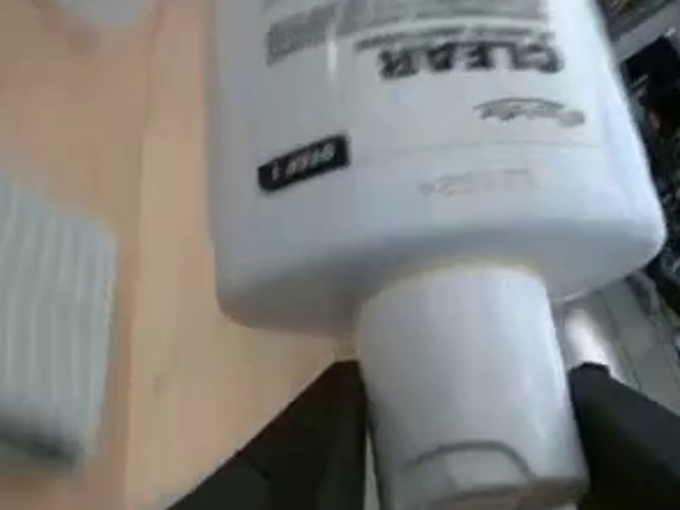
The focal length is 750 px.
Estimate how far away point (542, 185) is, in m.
0.091
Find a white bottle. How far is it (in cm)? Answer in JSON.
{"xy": [432, 190], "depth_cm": 9.0}
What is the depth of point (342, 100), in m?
0.095
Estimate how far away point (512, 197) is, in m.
0.090
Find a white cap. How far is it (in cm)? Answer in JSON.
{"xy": [478, 455], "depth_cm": 8.8}
